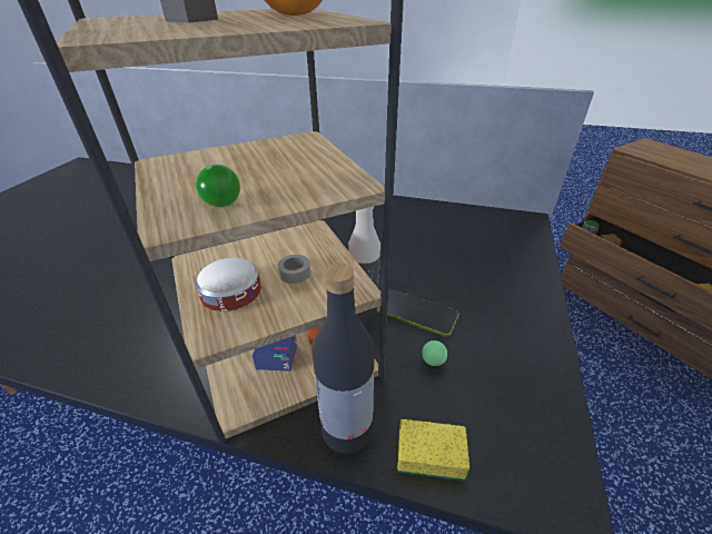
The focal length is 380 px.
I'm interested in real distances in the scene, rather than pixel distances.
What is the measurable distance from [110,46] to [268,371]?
1.640ft

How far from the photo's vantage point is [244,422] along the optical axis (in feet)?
1.871

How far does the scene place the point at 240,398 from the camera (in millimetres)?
602

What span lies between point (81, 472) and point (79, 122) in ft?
5.106

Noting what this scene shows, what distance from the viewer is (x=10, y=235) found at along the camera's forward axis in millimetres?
1019

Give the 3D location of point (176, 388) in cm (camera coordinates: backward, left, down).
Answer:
(-63.5, 29.8, 20.2)

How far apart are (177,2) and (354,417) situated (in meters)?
0.492

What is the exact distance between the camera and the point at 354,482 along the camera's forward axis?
516 millimetres

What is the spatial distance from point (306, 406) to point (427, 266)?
43.5 centimetres

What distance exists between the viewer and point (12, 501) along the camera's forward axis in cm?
127.9

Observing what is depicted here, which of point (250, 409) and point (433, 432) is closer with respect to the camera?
point (433, 432)

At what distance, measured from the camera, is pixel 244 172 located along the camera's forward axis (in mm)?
487

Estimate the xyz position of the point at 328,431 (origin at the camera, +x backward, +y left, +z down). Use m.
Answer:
(-0.524, 0.037, 0.225)

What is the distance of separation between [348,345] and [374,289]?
5.67 inches

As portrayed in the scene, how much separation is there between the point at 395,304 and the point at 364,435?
299 mm

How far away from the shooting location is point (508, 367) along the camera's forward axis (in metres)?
0.660

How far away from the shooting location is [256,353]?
0.626 meters

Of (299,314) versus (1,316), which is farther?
(1,316)

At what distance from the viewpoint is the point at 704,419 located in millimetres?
1475

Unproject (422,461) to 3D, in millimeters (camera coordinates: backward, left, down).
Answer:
(-499, -86, 253)

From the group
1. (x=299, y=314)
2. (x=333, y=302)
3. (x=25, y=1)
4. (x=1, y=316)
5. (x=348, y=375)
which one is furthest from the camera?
(x=1, y=316)

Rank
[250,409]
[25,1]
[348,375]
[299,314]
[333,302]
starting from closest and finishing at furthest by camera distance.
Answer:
[25,1] → [333,302] → [348,375] → [299,314] → [250,409]

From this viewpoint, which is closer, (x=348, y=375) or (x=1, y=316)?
(x=348, y=375)
